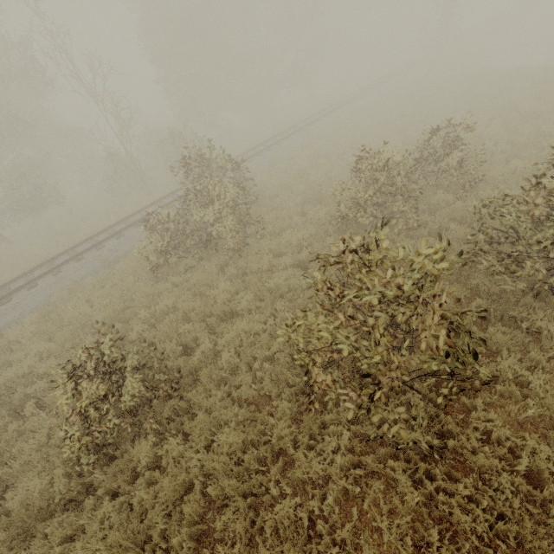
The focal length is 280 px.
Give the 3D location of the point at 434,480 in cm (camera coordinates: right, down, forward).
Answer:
(230, 299, 406)

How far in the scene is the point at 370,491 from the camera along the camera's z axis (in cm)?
397

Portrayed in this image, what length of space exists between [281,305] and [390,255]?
4079mm

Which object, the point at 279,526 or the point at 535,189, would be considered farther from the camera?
the point at 535,189

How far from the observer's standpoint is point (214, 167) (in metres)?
10.9

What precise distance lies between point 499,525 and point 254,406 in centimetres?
380

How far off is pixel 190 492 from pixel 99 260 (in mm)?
11258

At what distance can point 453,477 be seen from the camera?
13.2 ft

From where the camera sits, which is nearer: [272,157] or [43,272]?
[43,272]

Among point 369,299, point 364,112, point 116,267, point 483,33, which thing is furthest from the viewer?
point 483,33

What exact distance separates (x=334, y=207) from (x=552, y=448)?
28.2 feet

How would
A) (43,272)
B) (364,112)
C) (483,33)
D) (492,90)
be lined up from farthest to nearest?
1. (483,33)
2. (364,112)
3. (492,90)
4. (43,272)

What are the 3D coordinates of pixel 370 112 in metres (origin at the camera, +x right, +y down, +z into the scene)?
(6.70, -11.70, 19.77)

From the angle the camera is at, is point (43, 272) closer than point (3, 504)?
No

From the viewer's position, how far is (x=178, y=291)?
897 cm

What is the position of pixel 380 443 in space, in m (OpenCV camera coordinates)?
(1.72, 2.77, 4.61)

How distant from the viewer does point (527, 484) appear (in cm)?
377

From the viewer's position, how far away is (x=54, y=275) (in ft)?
40.6

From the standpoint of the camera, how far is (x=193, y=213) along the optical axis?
928 centimetres
